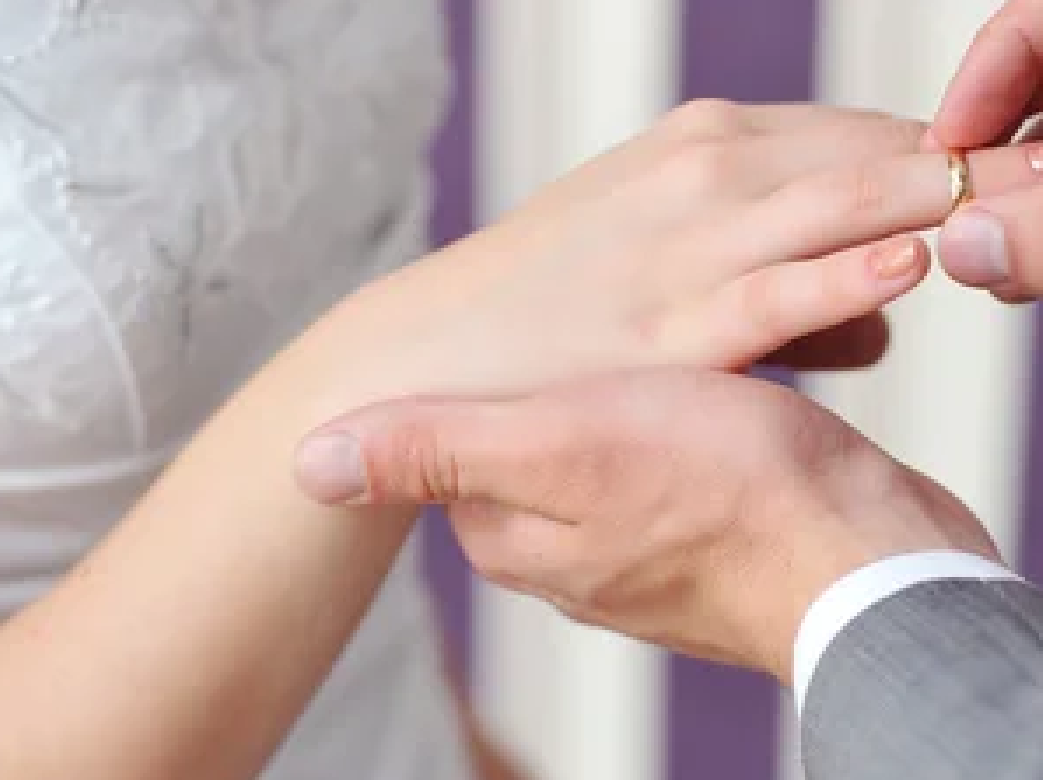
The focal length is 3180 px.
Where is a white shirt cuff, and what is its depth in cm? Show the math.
Pixel: (876, 592)
Edges: (792, 669), (974, 554)
Size in pixels = sqrt((974 - 792)^2 + (669 - 554)^2) = 215 px
True size: about 6.3 cm
Depth = focal length * true size / size in pixels = 3180 * 6.3 / 215 = 93.2 cm
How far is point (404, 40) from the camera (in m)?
1.252
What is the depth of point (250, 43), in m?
1.167
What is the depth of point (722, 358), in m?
1.035
